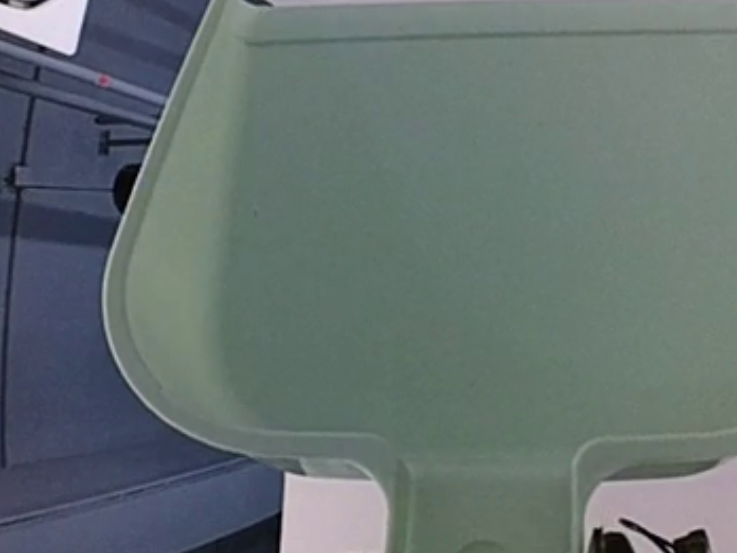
Of the point at x=710, y=259 and the point at x=123, y=496, the camera is farther from the point at x=123, y=496.
Measured from the camera, the point at x=79, y=85 sits behind the point at x=615, y=515 by 1.59 m.
In terms of distance to the camera, between the point at x=337, y=81 and the point at x=384, y=424 the larger belongs to the point at x=337, y=81.
The mint-green dustpan at x=502, y=240 lies at roughly 0.15 m from the camera.
The depth of the point at x=314, y=111 is 0.17 m.
The Euclidean distance from the point at x=615, y=515 to the point at x=337, y=81 measures 0.75 m.
Measured point to point, the point at x=123, y=496 and the mint-green dustpan at x=502, y=240 are 2.92 m apart.
